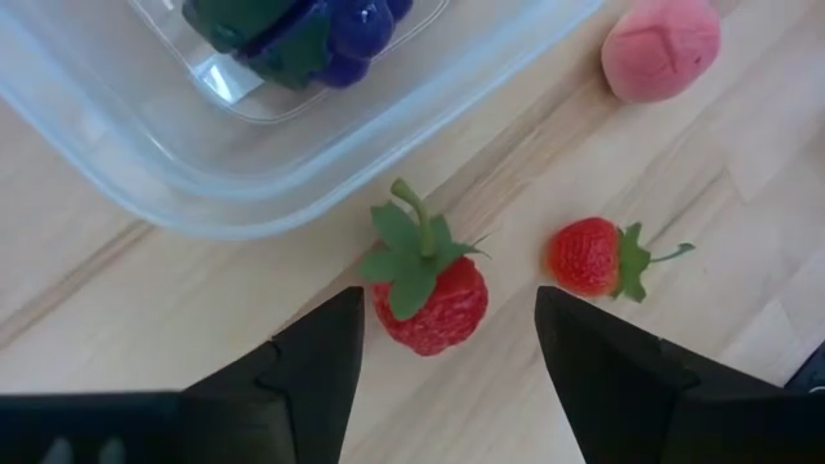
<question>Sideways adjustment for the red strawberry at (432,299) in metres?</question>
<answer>0.006 metres left.</answer>
